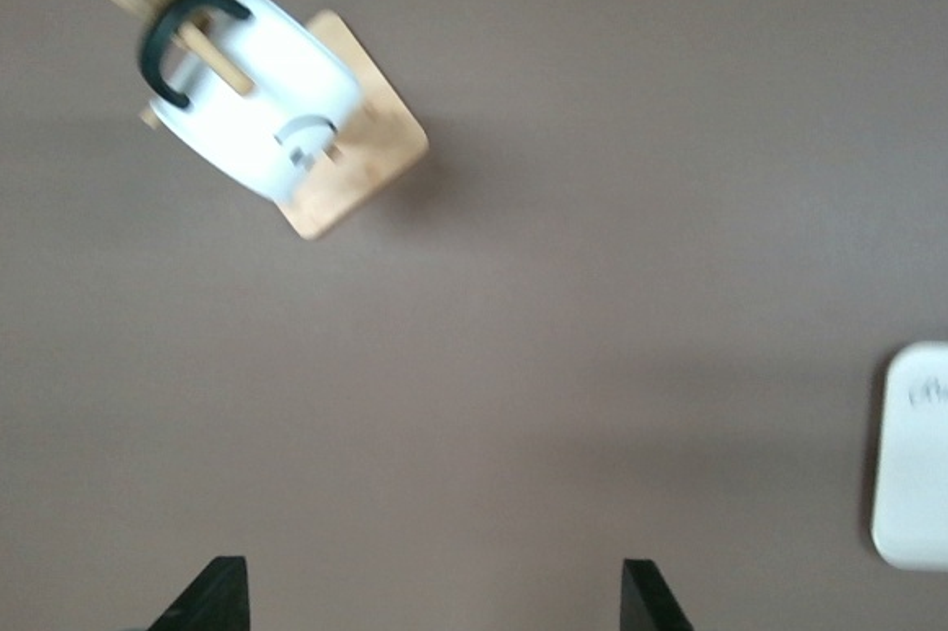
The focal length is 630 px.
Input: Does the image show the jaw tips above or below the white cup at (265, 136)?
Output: below
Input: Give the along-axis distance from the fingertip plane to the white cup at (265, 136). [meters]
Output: 0.20 m
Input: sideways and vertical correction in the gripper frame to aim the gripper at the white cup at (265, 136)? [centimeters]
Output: 11 cm to the left; 17 cm up
